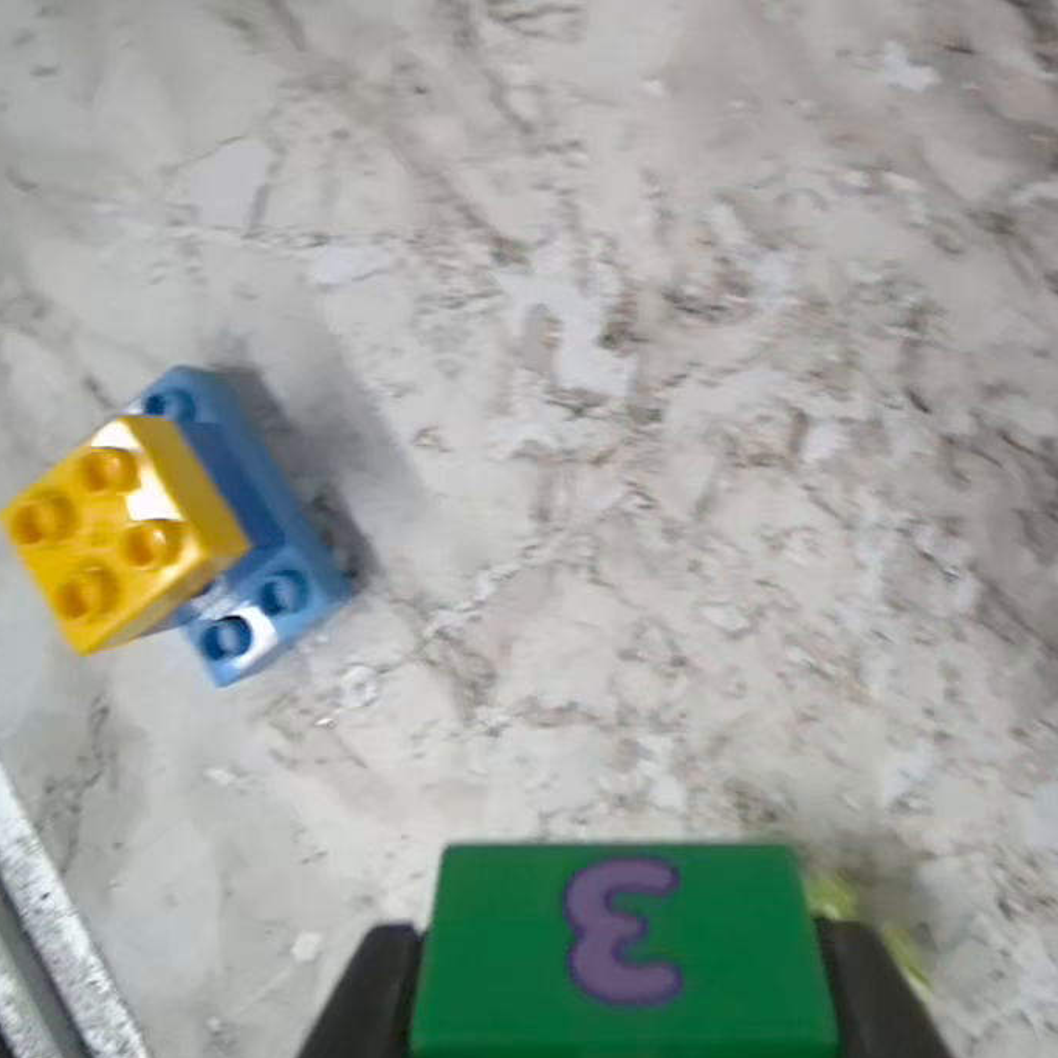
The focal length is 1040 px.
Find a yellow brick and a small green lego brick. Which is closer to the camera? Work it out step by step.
Yellow brick: pixel (127, 535), depth ~ 19.8 cm
Small green lego brick: pixel (623, 1012), depth ~ 7.9 cm
Depths: 7.9 < 19.8
Closer: small green lego brick
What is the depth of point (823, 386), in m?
0.245
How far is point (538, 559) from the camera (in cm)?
24.9
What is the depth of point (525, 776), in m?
0.246
